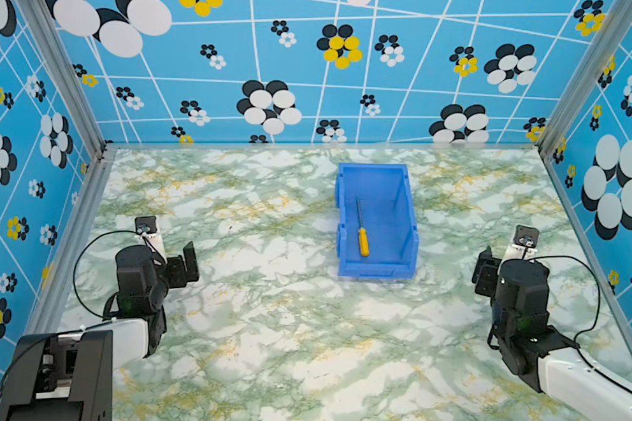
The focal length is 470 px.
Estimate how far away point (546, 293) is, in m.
0.649
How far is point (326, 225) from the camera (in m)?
1.084
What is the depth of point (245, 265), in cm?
100.8
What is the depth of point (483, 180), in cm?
115.8
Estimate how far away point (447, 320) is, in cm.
92.5
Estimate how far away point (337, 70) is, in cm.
109.5
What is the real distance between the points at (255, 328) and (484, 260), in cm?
44.5
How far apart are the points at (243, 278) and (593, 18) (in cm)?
91.4
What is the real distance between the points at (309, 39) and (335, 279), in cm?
52.6
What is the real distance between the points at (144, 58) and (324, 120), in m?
0.460
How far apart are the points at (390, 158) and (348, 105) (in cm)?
17.6
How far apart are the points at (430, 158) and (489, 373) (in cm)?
54.1
